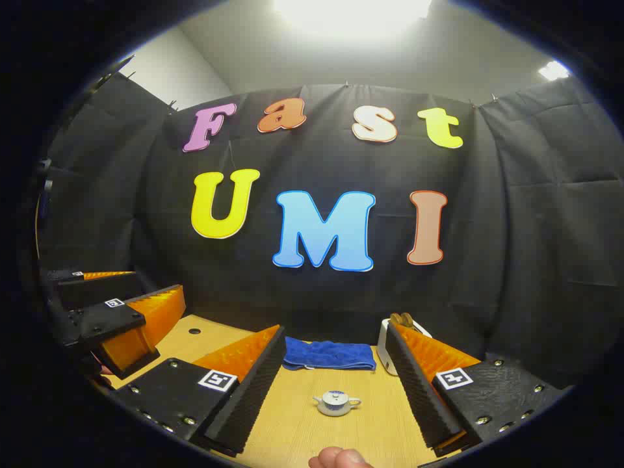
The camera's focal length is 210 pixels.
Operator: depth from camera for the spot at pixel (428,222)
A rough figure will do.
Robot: 68 cm
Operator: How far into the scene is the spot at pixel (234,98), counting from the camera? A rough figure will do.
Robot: 85 cm
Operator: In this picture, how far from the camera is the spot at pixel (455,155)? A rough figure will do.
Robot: 68 cm
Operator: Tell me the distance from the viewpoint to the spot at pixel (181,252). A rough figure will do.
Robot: 79 cm
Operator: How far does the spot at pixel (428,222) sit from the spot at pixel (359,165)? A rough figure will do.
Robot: 36 cm
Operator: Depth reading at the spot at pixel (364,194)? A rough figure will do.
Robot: 72 cm
